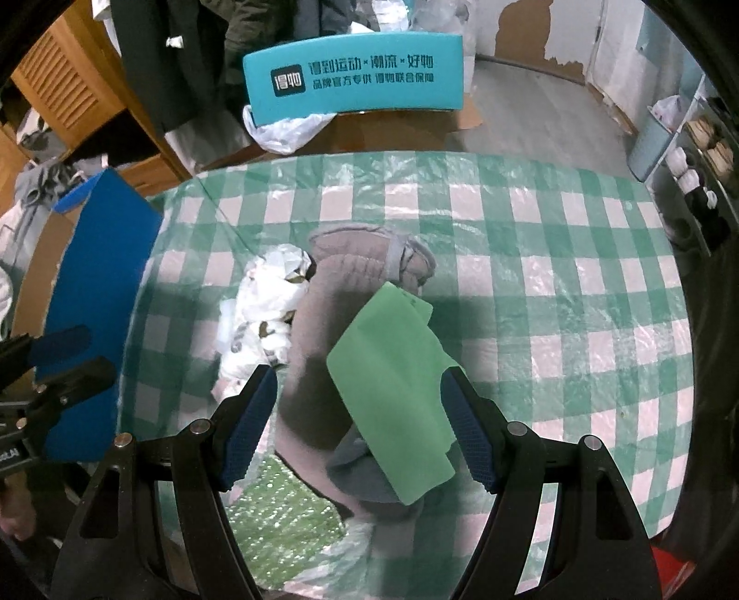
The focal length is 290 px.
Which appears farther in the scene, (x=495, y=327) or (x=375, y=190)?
(x=375, y=190)

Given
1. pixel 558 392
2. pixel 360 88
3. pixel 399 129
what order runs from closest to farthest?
pixel 558 392, pixel 360 88, pixel 399 129

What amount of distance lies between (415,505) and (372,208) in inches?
9.35

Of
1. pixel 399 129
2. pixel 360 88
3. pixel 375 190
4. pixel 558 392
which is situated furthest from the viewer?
pixel 399 129

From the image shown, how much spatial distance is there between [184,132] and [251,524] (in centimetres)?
80.6

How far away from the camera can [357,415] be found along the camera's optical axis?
126 millimetres

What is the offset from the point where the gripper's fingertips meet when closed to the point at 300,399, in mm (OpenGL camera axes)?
(-37, -27, -40)

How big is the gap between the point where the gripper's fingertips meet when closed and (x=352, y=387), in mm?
8

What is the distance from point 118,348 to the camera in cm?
22.5

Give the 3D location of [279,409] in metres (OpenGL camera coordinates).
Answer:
(-0.052, -0.074, -0.174)

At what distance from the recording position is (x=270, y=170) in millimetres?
266

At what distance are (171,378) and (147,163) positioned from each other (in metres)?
0.819

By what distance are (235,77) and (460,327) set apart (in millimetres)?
497

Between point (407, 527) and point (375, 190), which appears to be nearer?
point (407, 527)

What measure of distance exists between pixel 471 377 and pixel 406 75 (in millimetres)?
415

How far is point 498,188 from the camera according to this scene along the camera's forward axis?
22.9 centimetres

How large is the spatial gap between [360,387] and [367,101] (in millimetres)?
419

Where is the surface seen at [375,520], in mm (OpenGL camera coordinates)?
(12, -150, -150)

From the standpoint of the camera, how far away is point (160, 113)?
0.386 meters

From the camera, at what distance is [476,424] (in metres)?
0.077

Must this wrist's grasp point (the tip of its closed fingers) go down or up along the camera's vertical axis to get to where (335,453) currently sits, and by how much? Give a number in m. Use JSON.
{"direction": "down", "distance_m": 0.042}

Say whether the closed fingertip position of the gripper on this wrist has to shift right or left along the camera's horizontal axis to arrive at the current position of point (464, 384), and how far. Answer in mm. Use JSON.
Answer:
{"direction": "right", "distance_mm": 38}

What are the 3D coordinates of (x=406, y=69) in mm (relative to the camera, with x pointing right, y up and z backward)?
(73, 341, -318)

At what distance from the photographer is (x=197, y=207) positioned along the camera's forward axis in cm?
26.8

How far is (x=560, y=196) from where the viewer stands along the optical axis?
0.706 ft

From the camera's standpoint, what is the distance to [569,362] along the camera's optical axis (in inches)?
7.10

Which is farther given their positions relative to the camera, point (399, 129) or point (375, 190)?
point (399, 129)
